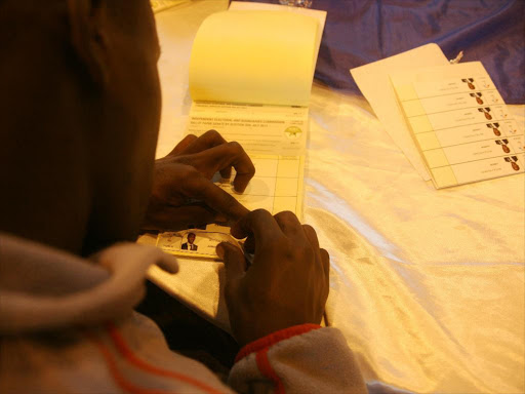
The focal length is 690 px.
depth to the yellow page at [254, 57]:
0.842 meters
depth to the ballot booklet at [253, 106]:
0.867 meters
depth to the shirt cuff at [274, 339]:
0.618 meters
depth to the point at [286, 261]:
0.660 meters
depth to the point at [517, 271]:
0.736 meters
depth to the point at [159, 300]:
0.774 meters
